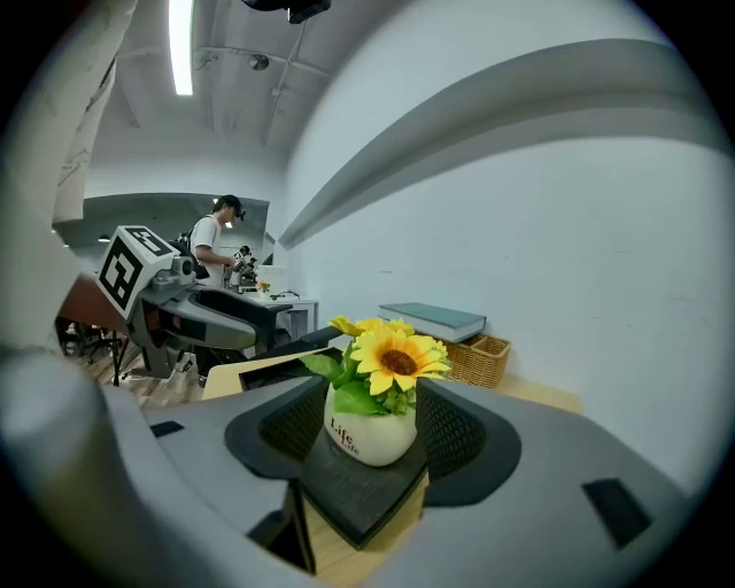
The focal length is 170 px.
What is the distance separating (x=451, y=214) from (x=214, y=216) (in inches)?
67.78

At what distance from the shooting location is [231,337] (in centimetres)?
13.6

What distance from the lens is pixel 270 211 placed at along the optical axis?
7.708ft

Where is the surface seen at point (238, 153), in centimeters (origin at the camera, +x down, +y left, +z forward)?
(-208.1, 200.9, 188.7)

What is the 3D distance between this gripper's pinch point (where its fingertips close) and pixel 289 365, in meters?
0.302

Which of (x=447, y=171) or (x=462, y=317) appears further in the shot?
(x=447, y=171)

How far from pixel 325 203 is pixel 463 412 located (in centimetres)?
130.5

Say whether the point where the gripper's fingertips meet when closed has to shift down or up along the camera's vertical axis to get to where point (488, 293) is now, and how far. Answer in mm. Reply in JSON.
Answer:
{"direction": "up", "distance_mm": 38}

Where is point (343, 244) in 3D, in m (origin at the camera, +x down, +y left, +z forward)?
(-0.262, 0.146, 1.010)

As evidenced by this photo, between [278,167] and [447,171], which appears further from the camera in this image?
[278,167]

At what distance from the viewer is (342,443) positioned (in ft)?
0.551

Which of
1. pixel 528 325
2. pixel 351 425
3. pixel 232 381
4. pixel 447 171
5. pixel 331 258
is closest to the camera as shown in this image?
pixel 351 425

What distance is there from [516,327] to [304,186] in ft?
5.166

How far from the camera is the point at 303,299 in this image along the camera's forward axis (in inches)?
53.18

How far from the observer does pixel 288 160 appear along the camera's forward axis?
7.101 ft

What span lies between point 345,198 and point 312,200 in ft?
0.847

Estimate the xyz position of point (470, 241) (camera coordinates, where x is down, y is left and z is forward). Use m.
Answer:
(-0.129, -0.283, 0.435)

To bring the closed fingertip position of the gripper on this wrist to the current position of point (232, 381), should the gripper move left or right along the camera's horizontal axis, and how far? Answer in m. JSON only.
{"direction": "left", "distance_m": 0.269}

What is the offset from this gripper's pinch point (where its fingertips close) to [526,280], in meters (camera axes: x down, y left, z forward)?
(-0.070, -0.379, 0.219)

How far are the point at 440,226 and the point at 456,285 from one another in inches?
7.46

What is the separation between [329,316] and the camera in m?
1.236

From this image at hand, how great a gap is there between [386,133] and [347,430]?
0.764 metres

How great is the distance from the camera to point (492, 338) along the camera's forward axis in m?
0.377

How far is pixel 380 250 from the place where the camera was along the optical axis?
74.7 centimetres

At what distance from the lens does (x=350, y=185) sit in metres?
0.876

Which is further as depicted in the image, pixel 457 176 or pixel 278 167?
pixel 278 167

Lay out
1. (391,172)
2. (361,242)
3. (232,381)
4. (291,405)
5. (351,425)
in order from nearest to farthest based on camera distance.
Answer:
(291,405) → (351,425) → (232,381) → (391,172) → (361,242)
